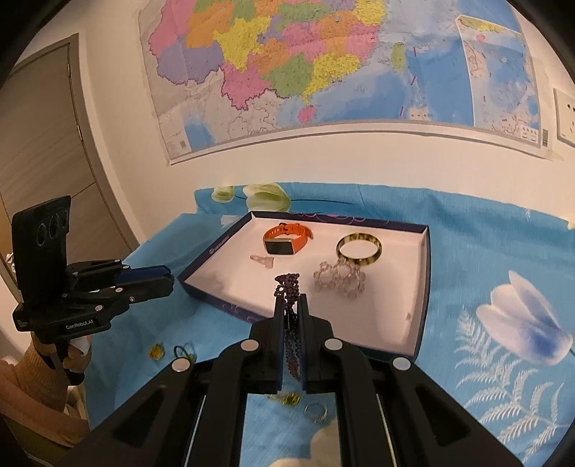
I want to know how far the spot at pixel <451, 291> is from the camera. Answer: 19.1 cm
what's the gap in depth from the spot at pixel <434, 335> to the spot at pixel <243, 69> Answer: 15.1 cm
Tell me how far into the scene the spot at pixel <448, 262> sits, measured from the camera. Answer: 22.3 cm
Depth ordering question: the spot at pixel <133, 227> in front of the spot at pixel <392, 101> relative to the camera? Answer yes or no. Answer: no
Quick one: depth of the spot at pixel <309, 280>? Answer: 26.3 cm
The spot at pixel <451, 291> and the spot at pixel <392, 101>: distance? Answer: 27.1 cm
